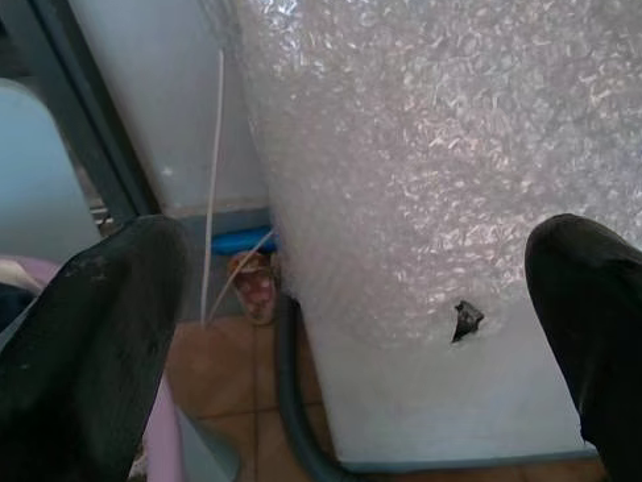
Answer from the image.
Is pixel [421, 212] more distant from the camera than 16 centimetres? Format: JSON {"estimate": true}
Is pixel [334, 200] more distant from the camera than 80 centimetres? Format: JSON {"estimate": false}
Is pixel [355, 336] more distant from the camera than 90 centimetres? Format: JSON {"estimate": false}
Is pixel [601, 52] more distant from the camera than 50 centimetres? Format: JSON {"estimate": false}
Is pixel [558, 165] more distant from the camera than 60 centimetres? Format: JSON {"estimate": false}
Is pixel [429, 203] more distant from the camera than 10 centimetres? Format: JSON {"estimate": true}
